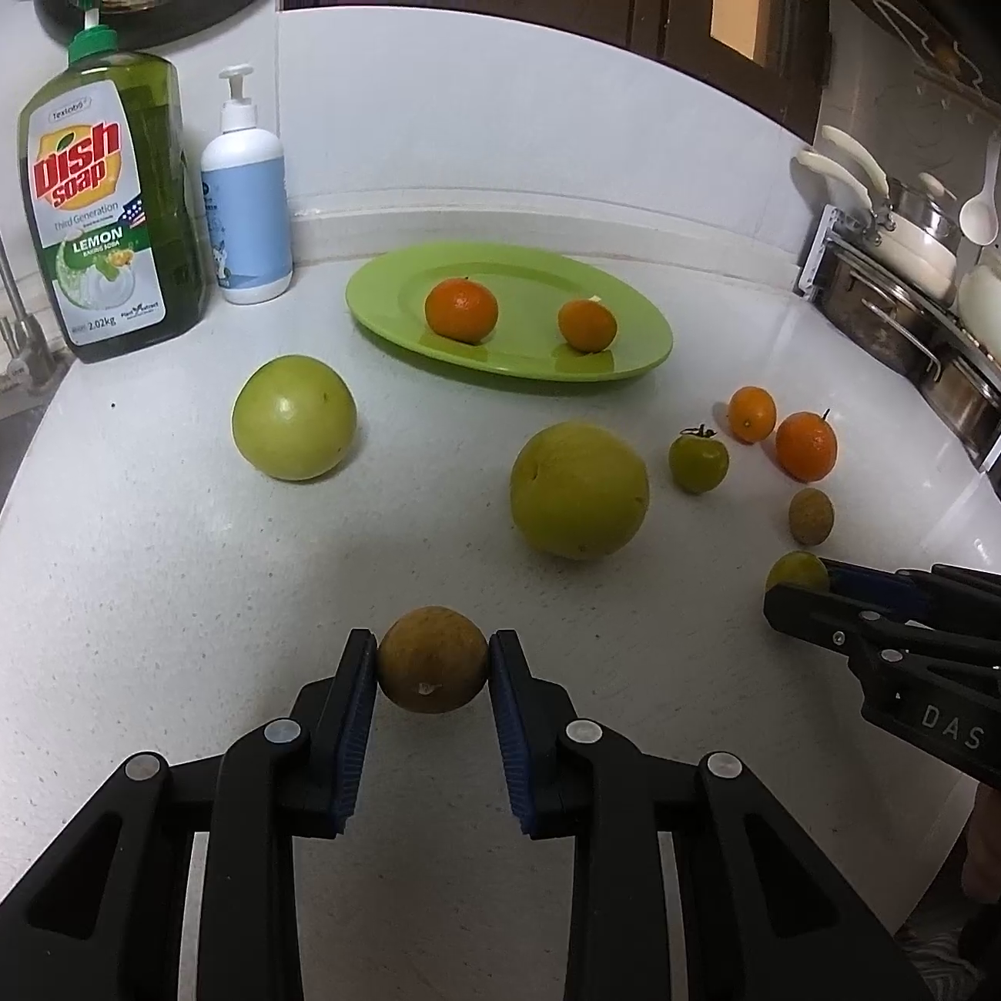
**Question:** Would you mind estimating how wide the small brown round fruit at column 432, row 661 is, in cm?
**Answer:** Maybe 2.7 centimeters.

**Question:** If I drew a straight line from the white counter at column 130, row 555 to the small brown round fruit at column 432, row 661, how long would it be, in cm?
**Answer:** I'd say 13.7 centimeters.

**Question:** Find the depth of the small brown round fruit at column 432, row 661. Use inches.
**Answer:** I'd say 4.2 inches.

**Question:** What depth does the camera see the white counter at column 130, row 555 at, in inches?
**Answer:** It's roughly 6.5 inches from the lens.

